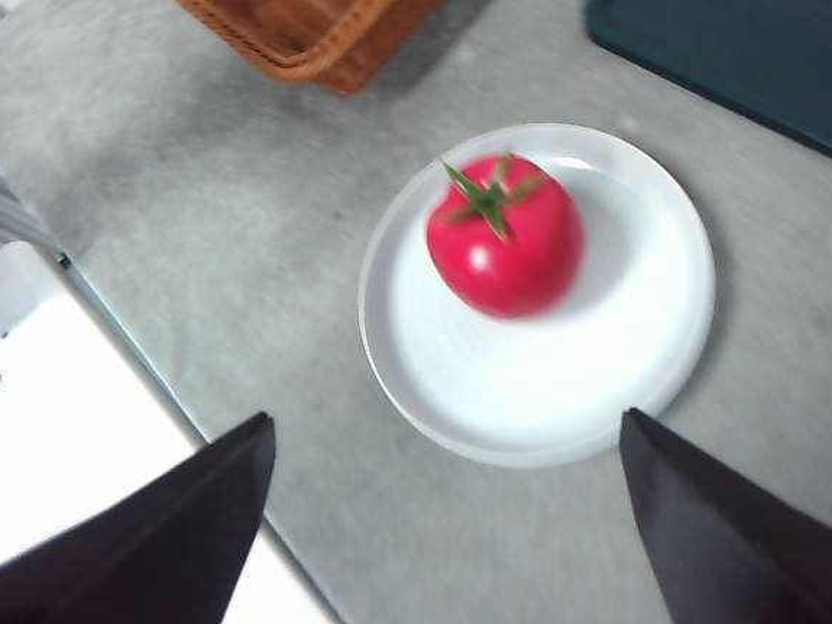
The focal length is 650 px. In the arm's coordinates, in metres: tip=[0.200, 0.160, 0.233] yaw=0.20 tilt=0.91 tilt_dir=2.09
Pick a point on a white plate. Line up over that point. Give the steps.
White plate: pixel (533, 391)
Spot straight below the gripper: (615, 539)
Offset right in the picture: about -0.033 m
Offset up in the picture: about 0.070 m
Picture right, in the arm's axes = (cos(yaw), sin(yaw)) = (cos(0.20), sin(0.20)) = (0.980, 0.199)
Picture up, in the arm's axes = (-sin(yaw), cos(yaw)) = (-0.199, 0.980)
Move = offset right * picture right + offset up * picture up = -0.033 * (0.980, 0.199) + 0.070 * (-0.199, 0.980) = (-0.046, 0.062) m
New position = tip + move = (0.200, 0.160) + (-0.046, 0.062) = (0.154, 0.222) m
Distance to move = sqrt((-0.046)^2 + 0.062^2) = 0.077 m
Lined up before the move (within 0.02 m)? 0.077 >= 0.02, so no
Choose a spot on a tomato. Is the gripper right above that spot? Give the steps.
Tomato: pixel (504, 233)
Spot straight below the gripper: (615, 539)
Offset right in the picture: about -0.027 m
Offset up in the picture: about 0.126 m
Picture right, in the arm's axes = (cos(yaw), sin(yaw)) = (cos(0.20), sin(0.20)) = (0.980, 0.199)
Picture up, in the arm's axes = (-sin(yaw), cos(yaw)) = (-0.199, 0.980)
Move = offset right * picture right + offset up * picture up = -0.027 * (0.980, 0.199) + 0.126 * (-0.199, 0.980) = (-0.052, 0.118) m
New position = tip + move = (0.200, 0.160) + (-0.052, 0.118) = (0.148, 0.278) m
Distance to move = sqrt((-0.052)^2 + 0.118^2) = 0.129 m
Lined up (within 0.02 m)? 0.129 >= 0.02, so no
